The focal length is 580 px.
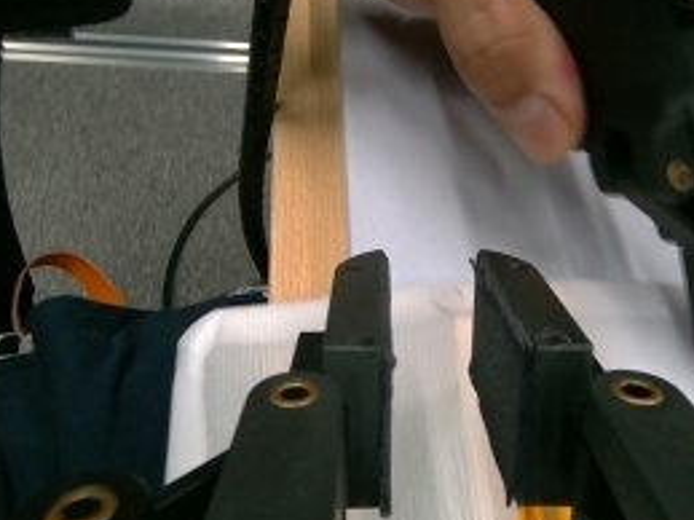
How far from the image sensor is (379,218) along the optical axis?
17.5 cm

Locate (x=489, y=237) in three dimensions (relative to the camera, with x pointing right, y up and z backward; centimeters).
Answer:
(4.3, 0.7, -17.3)

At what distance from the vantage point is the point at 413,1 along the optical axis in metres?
0.161

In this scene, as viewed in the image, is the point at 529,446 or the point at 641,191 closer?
the point at 529,446

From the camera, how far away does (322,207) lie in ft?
0.630

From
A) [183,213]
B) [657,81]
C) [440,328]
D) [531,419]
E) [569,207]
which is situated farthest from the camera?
[183,213]

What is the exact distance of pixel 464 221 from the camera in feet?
0.575

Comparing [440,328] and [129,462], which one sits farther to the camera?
[129,462]

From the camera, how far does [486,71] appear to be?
0.127 m

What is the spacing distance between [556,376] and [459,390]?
79mm

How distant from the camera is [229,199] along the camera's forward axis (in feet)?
3.335

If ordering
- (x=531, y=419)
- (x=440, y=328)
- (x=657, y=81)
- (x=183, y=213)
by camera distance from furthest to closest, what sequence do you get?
1. (x=183, y=213)
2. (x=440, y=328)
3. (x=657, y=81)
4. (x=531, y=419)

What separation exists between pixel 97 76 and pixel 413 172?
3.615ft

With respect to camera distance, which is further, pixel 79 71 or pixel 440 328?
pixel 79 71

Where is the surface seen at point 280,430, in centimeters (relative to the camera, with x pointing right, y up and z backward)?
(-0.7, -1.9, -6.5)

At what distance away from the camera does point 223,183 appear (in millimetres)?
1022

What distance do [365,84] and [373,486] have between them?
0.155 meters

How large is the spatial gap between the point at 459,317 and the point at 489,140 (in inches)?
2.74

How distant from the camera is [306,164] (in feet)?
0.664

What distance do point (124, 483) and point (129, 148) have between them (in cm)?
106.8

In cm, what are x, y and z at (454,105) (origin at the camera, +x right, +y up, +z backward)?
(3.7, 5.3, -19.9)

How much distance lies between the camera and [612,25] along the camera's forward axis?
0.115 metres

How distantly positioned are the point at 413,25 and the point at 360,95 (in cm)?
4.2
